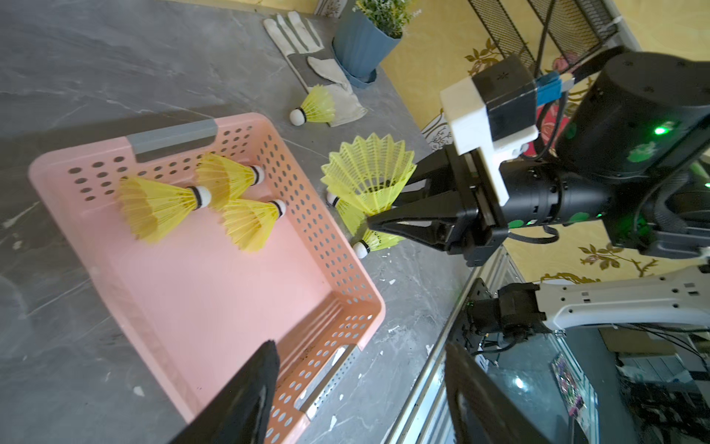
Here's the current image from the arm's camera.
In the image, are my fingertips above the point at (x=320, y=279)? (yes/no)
No.
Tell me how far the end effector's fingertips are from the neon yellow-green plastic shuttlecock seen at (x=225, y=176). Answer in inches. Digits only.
10.5
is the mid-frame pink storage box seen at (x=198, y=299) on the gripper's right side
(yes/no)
No.
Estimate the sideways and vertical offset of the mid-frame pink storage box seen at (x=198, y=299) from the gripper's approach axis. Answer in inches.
7.0 left and 4.6 down
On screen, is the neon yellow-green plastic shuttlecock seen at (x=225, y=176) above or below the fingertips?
Above.
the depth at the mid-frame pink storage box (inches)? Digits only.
10.9
